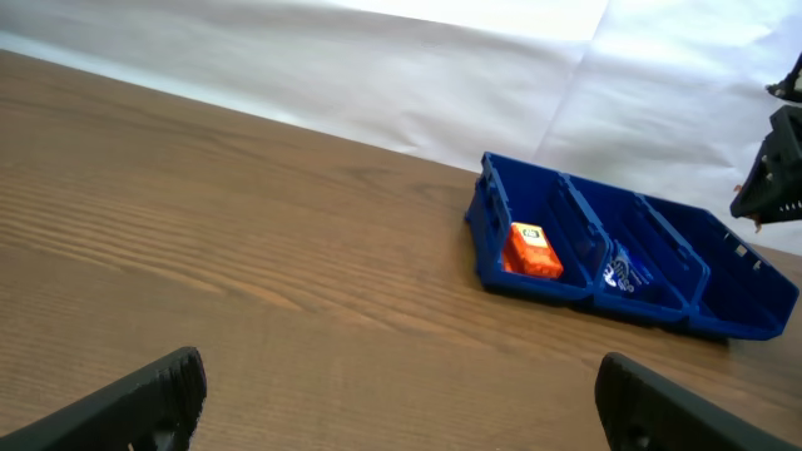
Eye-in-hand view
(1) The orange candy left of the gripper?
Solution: no
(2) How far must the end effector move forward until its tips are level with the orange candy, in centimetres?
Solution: 26.8 cm
